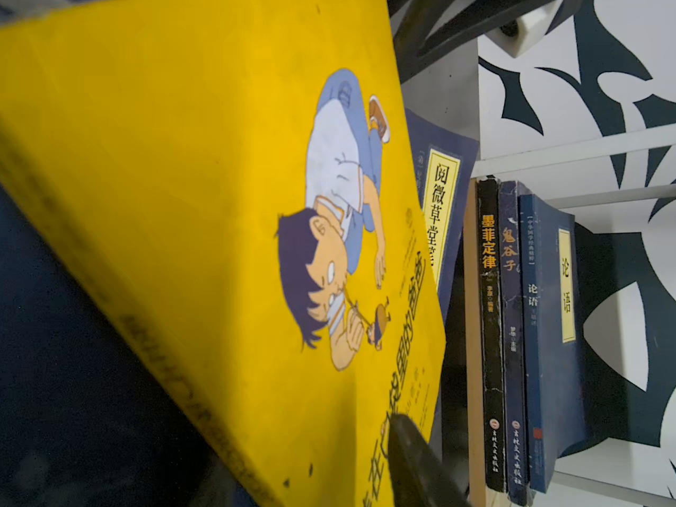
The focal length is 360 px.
Suppose the image were accidentally flipped top-to-bottom. On which side of centre would the navy book located at 556,415 then be, right or left? Right
Is the claim 'the navy book located at 556,415 is nearer the camera than the yellow book located at 185,123' false? Yes
Suppose something hits the yellow book located at 185,123 on the side next to the navy book located at 556,415. Does the yellow book located at 185,123 move right or left in the image? Left
If they were matching objects, which would take up fewer pixels in this wrist-camera shot, the yellow book located at 185,123 or the navy book located at 556,415? The navy book
